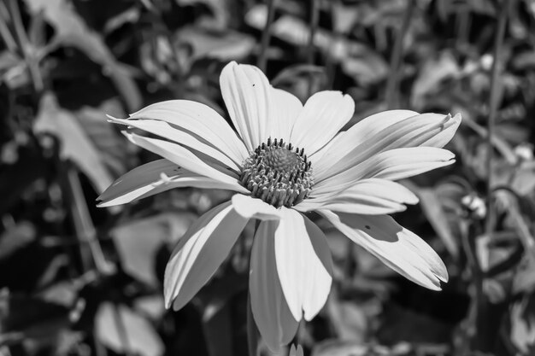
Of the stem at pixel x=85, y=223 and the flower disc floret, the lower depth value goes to the flower disc floret.
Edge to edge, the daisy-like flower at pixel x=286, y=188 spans 0.07 metres.
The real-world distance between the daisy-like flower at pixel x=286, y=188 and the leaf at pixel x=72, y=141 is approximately 0.09 metres.
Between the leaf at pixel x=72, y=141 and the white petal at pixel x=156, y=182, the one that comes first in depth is the white petal.
